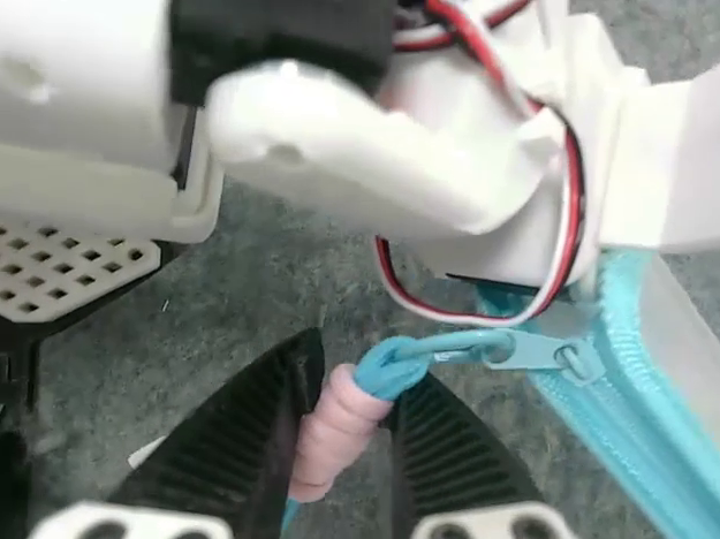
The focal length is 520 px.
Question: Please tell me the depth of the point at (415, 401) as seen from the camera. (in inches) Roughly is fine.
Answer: Around 4 in.

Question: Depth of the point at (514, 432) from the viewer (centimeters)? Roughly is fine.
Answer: Depth: 26 cm.

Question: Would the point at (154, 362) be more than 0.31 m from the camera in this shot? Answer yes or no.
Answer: No

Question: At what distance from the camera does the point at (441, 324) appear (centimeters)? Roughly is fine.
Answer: Estimated at 26 cm.

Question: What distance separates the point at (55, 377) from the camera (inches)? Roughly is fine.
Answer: 9 in, roughly.

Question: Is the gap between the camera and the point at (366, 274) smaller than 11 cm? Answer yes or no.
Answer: No

